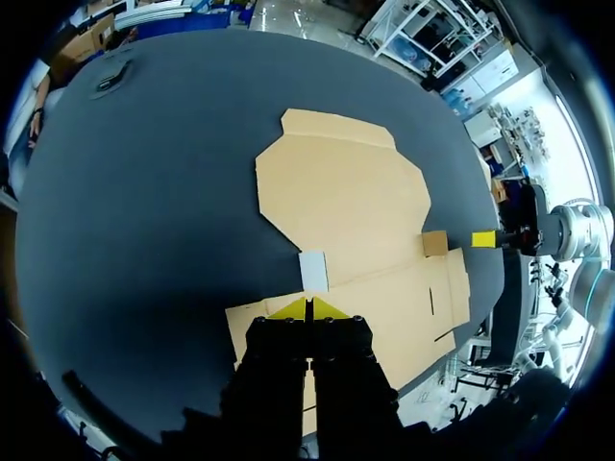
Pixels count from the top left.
depth check: the spot at pixel <199, 154> vs the box at <346, 202>, which is farther
Reply in plain English.
My answer is the box at <346, 202>.
Camera-to-spot at pixel <452, 110> range? [millimetres] Reply in plain English.
Looks like 520 mm.
Does the spot at pixel <158, 127> fall at a range of less than 80 mm from the camera?
No.
distance from camera to the spot at pixel <295, 97>? [millimetres] Reply in plain English.
Estimated at 242 mm.
Which is nearer to us in this shot, the spot at pixel <403, 121> or the spot at pixel <381, 65>? Reply in plain English.
It's the spot at pixel <403, 121>.
Check whether the distance from the camera to the spot at pixel <315, 293> exceeds 100 mm.
Yes.
